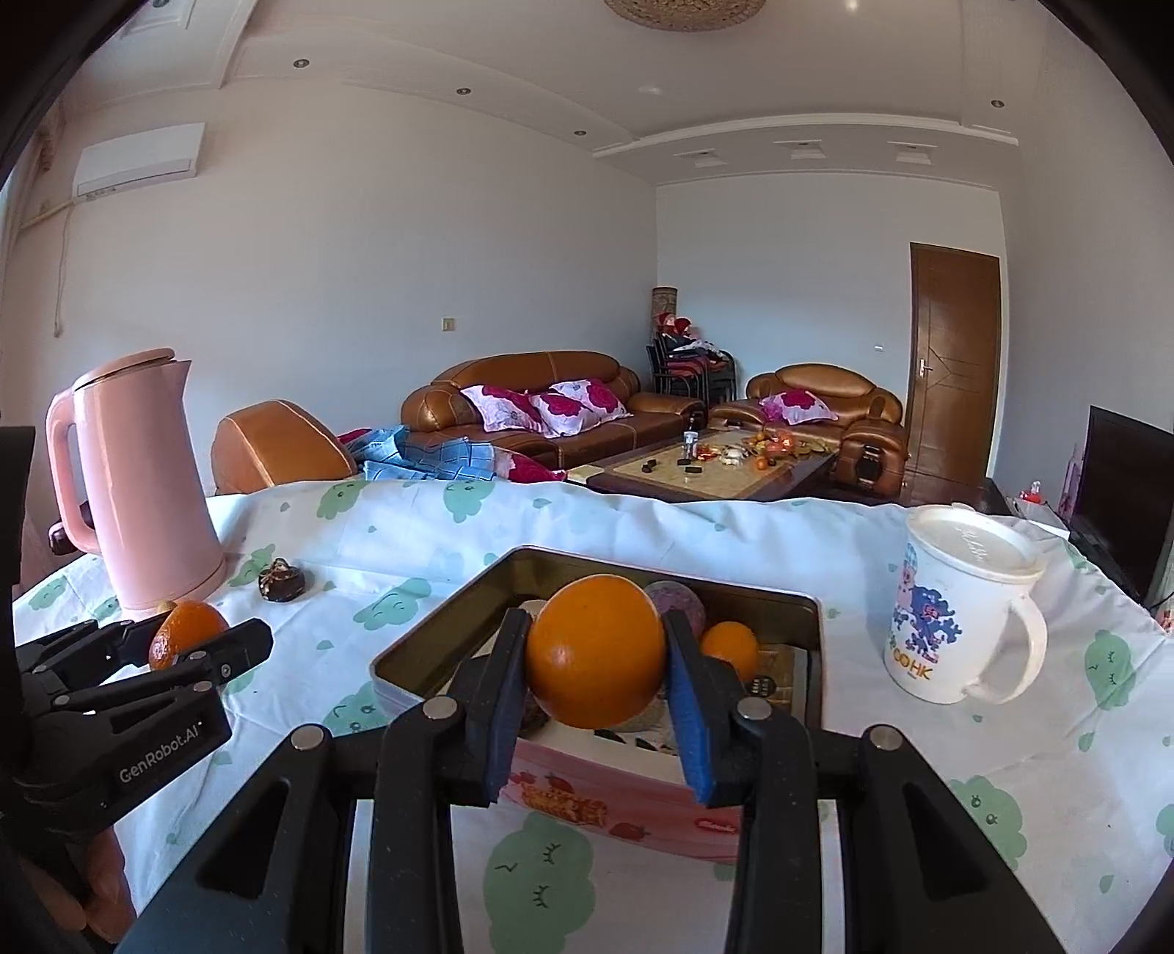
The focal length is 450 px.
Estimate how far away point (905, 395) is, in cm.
321.4
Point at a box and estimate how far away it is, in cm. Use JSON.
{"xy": [629, 793], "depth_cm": 13.5}
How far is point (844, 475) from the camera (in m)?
2.773
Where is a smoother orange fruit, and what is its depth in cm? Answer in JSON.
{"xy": [596, 650], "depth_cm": 9.9}
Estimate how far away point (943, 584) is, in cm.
17.9
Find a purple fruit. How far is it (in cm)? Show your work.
Position in the image: (666, 594)
Opposite edges: (649, 584), (705, 621)
Apparent size = sqrt((705 - 649)^2 + (621 - 584)^2) = 67 px
Real size ≈ 3.7 cm
Distance from the camera = focal length * real size / apparent size = 450 * 3.7 / 67 = 24.9 cm
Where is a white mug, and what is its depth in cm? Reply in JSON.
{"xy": [968, 571], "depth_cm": 16.3}
